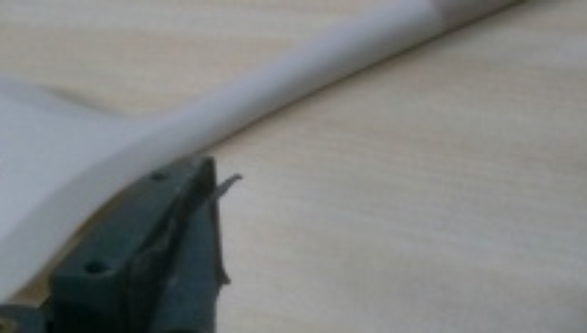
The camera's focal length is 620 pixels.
How far is the spatula at pixel column 329, row 61 from where the picture was taken?
Answer:
167 mm
Please tell me the depth of the point at column 32, row 86 as seen from the camera.
Answer:
210 mm
Which of the point at column 112, row 15 and the point at column 98, row 283 is the camera farther from?
Answer:
the point at column 112, row 15
